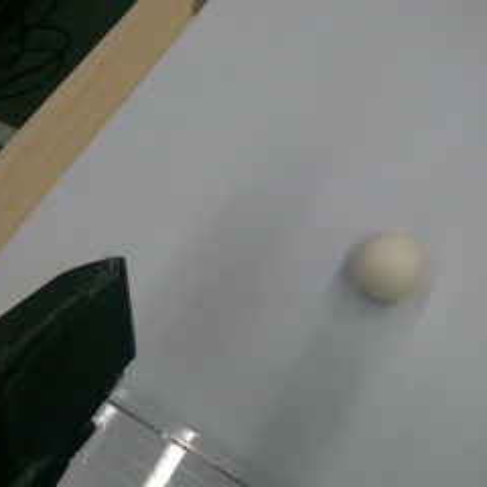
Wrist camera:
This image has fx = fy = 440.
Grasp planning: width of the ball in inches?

The ball: about 1.5 in.

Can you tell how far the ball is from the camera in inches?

Around 9.3 in.

